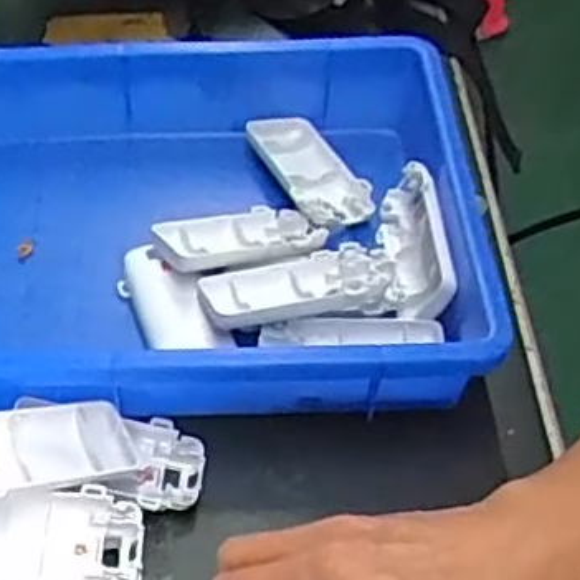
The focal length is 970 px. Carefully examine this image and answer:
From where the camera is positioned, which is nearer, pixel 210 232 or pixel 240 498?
pixel 240 498

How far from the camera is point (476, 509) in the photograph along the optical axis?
0.357m

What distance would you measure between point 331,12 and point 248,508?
41.7 cm

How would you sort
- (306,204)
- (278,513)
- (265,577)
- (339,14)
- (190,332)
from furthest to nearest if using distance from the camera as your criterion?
(339,14)
(306,204)
(190,332)
(278,513)
(265,577)

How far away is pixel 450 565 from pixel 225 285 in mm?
240

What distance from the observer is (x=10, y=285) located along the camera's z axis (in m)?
0.552

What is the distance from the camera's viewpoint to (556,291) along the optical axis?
60.56 inches

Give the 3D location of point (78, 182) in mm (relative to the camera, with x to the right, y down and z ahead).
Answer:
(-132, -67, 608)

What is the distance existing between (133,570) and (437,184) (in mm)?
273

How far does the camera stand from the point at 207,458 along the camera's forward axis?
0.471 metres

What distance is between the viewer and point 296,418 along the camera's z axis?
0.496 meters

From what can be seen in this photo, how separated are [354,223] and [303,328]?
3.74 inches

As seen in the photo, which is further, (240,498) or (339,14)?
(339,14)

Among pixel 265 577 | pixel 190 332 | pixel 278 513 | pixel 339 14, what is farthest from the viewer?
pixel 339 14

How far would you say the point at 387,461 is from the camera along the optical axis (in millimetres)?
493

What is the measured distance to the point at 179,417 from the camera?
0.484m

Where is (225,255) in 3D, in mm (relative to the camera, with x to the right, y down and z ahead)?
(-36, -19, 535)

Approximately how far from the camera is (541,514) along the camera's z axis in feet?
1.147

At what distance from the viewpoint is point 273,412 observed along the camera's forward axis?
0.493 m

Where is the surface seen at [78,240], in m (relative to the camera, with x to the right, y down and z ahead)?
(-0.125, -0.029, 0.574)

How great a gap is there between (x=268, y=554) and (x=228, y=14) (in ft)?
1.639

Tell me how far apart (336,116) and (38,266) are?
0.214m
